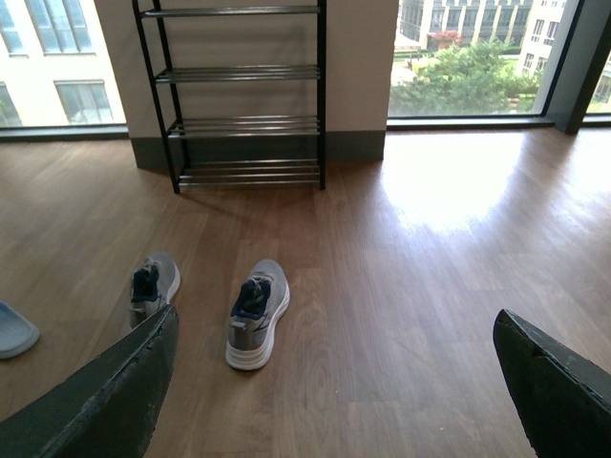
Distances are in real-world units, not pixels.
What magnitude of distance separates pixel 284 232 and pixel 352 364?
18.23 inches

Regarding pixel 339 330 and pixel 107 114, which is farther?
pixel 107 114

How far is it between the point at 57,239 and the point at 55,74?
3.087 feet

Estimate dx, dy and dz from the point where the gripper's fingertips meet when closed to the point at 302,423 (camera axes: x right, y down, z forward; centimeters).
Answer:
(-1.4, 28.0, 50.2)

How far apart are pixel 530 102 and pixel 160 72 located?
160.4 centimetres

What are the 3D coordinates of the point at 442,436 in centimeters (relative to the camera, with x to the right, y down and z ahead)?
(21.0, 31.2, 57.9)

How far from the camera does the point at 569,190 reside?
1240mm

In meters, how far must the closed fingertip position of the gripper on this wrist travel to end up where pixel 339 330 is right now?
0.678

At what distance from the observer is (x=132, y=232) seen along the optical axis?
42.14 inches

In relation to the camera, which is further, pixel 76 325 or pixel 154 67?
pixel 154 67

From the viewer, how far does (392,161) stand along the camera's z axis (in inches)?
57.93

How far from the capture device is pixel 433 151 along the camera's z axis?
1.556 meters

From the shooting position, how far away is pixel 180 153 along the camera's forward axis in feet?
4.663

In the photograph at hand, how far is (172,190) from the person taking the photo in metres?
1.292

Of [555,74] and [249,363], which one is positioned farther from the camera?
[555,74]

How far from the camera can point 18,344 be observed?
2.359 feet

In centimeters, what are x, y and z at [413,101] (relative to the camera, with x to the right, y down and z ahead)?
(50.3, -61.5, 176.3)

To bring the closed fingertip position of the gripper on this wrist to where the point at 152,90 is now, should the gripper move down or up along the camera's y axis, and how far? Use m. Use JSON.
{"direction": "up", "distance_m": 0.470}

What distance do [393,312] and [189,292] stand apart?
0.450 m

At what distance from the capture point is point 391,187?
1281mm

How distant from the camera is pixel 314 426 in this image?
1.966 feet

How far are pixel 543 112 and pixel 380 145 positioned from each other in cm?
92.6

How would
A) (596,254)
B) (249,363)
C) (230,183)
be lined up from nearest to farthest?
1. (249,363)
2. (596,254)
3. (230,183)

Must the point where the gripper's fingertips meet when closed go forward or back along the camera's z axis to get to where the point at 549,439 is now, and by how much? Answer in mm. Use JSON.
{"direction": "back", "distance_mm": 21}

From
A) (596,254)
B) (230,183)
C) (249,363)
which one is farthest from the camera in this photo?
(230,183)

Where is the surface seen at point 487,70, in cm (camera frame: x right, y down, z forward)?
(81.1, -73.1, 168.3)

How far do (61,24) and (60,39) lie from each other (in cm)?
5.8
